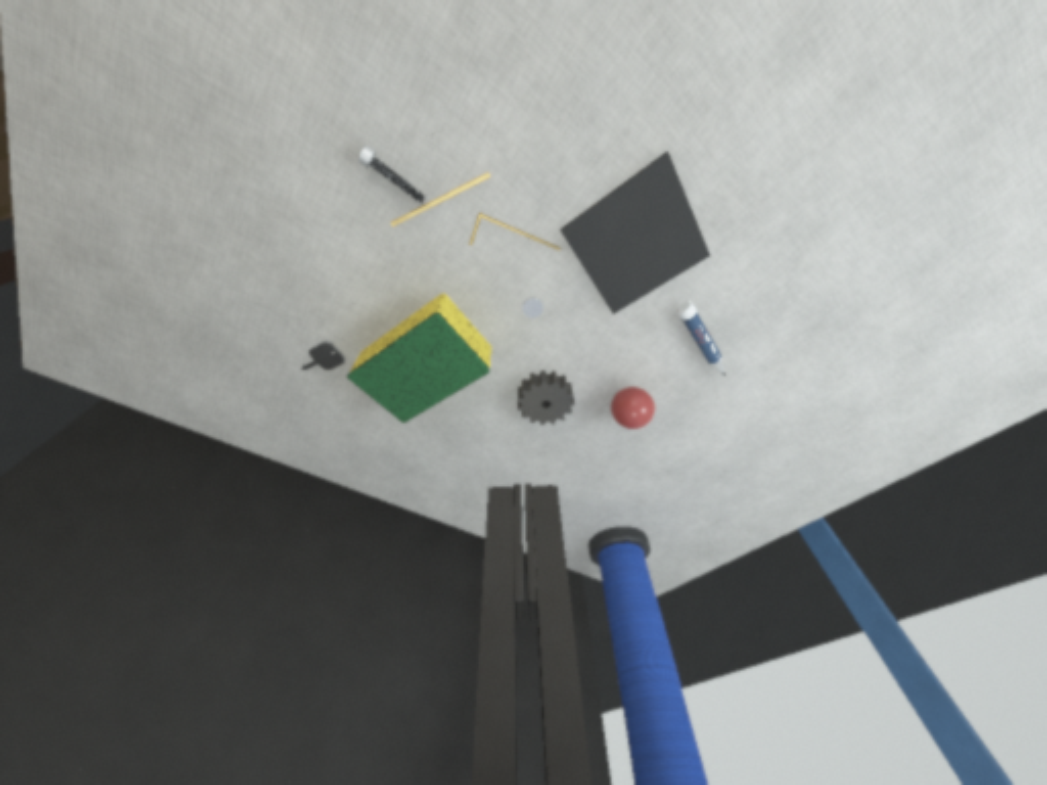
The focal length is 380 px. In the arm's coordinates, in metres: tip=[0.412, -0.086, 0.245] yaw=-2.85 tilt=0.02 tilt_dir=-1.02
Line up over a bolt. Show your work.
Bolt: at (389, 172)
Spot straight below the gripper: (517, 242)
Offset right in the image: about -0.085 m
Offset up in the image: about 0.052 m
Image right, in the arm's axes = (cos(yaw), sin(yaw)) = (cos(-2.85), sin(-2.85)) = (-0.958, -0.287)
Image up, in the arm's axes = (-sin(yaw), cos(yaw)) = (0.287, -0.958)
Move = offset right * image right + offset up * image up = -0.085 * (-0.958, -0.287) + 0.052 * (0.287, -0.958) = (0.096, -0.025) m
New position = tip + move = (0.412, -0.086) + (0.096, -0.025) = (0.508, -0.111) m
Length of the move = sqrt(0.096^2 + (-0.025)^2) = 0.099 m
Lined up already (within 0.02 m)? 0.099 >= 0.02, so no
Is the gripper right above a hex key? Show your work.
Hex key: at (510, 229)
Spot straight below the gripper: (517, 242)
Offset right in the image: about -0.004 m
Offset up in the image: about 0.010 m
Image right, in the arm's axes = (cos(yaw), sin(yaw)) = (cos(-2.85), sin(-2.85)) = (-0.958, -0.287)
Image up, in the arm's axes = (-sin(yaw), cos(yaw)) = (0.287, -0.958)
Move = offset right * image right + offset up * image up = -0.004 * (-0.958, -0.287) + 0.010 * (0.287, -0.958) = (0.007, -0.008) m
New position = tip + move = (0.412, -0.086) + (0.007, -0.008) = (0.419, -0.094) m
Length of the move = sqrt(0.007^2 + (-0.008)^2) = 0.011 m
Lined up (within 0.02 m)? 0.011 < 0.02, so yes
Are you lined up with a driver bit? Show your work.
Driver bit: at (442, 199)
Spot straight below the gripper: (517, 242)
Offset right in the image: about -0.053 m
Offset up in the image: about 0.033 m
Image right, in the arm's axes = (cos(yaw), sin(yaw)) = (cos(-2.85), sin(-2.85)) = (-0.958, -0.287)
Image up, in the arm's axes = (-sin(yaw), cos(yaw)) = (0.287, -0.958)
Move = offset right * image right + offset up * image up = -0.053 * (-0.958, -0.287) + 0.033 * (0.287, -0.958) = (0.060, -0.016) m
New position = tip + move = (0.412, -0.086) + (0.060, -0.016) = (0.472, -0.102) m
Length of the move = sqrt(0.060^2 + (-0.016)^2) = 0.062 m
Lined up (within 0.02 m)? 0.062 >= 0.02, so no
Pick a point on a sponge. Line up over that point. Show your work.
Sponge: at (422, 360)
Spot straight below the gripper: (517, 242)
Offset right in the image: about -0.082 m
Offset up in the image: about -0.081 m
Image right, in the arm's axes = (cos(yaw), sin(yaw)) = (cos(-2.85), sin(-2.85)) = (-0.958, -0.287)
Image up, in the arm's axes = (-sin(yaw), cos(yaw)) = (0.287, -0.958)
Move = offset right * image right + offset up * image up = -0.082 * (-0.958, -0.287) + (-0.081) * (0.287, -0.958) = (0.055, 0.101) m
New position = tip + move = (0.412, -0.086) + (0.055, 0.101) = (0.467, 0.015) m
Length of the move = sqrt(0.055^2 + 0.101^2) = 0.115 m
Lined up already (within 0.02 m)? 0.115 >= 0.02, so no
